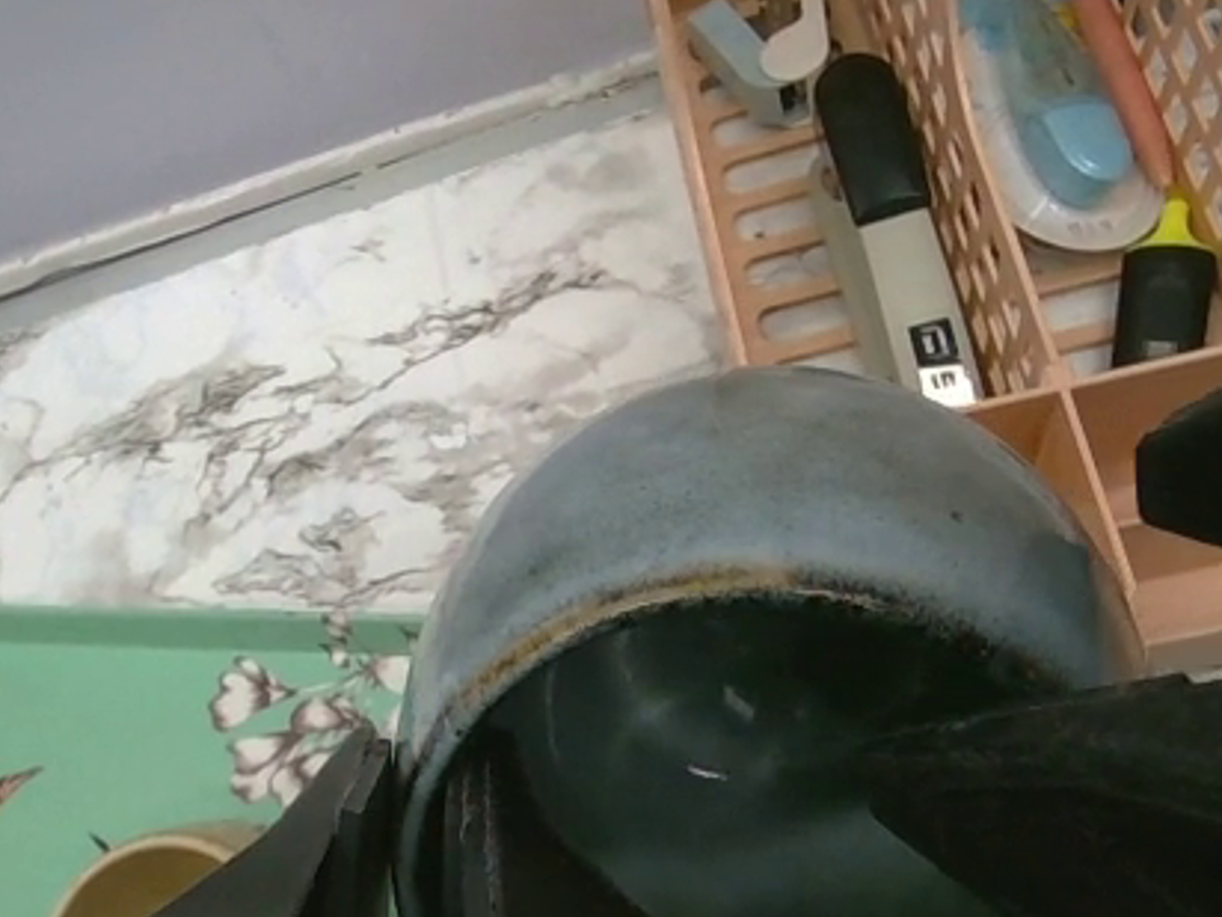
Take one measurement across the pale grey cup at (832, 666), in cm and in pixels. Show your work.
True span ≈ 7.7 cm
Edges: (409, 696), (1137, 645)
Apparent span = √((1137 − 409)² + (696 − 645)²) = 730 px
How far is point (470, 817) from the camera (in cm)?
10.8
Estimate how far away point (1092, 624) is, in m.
0.116
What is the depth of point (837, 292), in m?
0.433
